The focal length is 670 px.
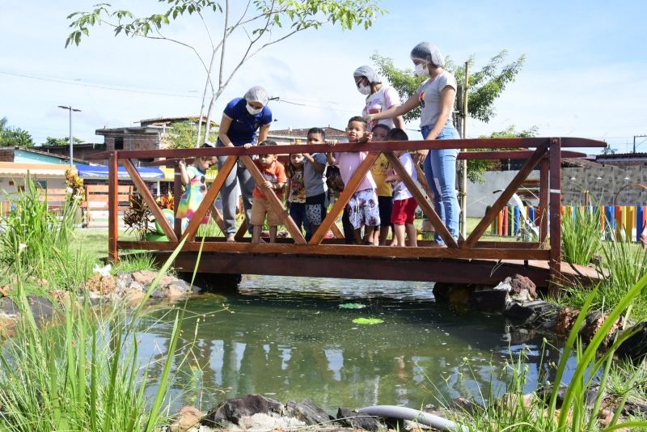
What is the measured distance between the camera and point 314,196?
677 cm

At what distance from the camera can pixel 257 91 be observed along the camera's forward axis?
6707 millimetres

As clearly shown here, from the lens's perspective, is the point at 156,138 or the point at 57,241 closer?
the point at 57,241

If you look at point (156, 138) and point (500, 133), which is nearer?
point (500, 133)

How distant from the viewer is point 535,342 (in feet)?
15.2

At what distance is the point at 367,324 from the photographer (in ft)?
17.6

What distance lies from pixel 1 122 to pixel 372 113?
7628 centimetres

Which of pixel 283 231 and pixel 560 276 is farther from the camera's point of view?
pixel 283 231

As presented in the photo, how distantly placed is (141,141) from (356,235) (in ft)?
155

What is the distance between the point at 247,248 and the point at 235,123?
136 cm

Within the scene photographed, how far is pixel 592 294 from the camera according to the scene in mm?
1535

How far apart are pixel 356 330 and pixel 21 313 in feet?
10.5

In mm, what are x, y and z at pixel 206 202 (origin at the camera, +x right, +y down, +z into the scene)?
(-1172, -134, 6699)

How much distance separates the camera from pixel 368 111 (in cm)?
657

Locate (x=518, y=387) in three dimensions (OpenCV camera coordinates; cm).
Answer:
(66, 58, 225)

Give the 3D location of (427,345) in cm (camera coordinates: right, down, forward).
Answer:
(72, 89, 461)

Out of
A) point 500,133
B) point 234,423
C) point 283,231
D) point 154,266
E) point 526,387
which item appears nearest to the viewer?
point 234,423

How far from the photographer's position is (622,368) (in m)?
3.48

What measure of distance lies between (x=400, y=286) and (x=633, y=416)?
530 cm

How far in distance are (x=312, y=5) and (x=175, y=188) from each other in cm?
484

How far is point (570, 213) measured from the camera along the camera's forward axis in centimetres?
668

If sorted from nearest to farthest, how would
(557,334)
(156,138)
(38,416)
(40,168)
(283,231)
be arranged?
(38,416) → (557,334) → (283,231) → (40,168) → (156,138)

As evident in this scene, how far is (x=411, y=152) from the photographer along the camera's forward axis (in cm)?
686
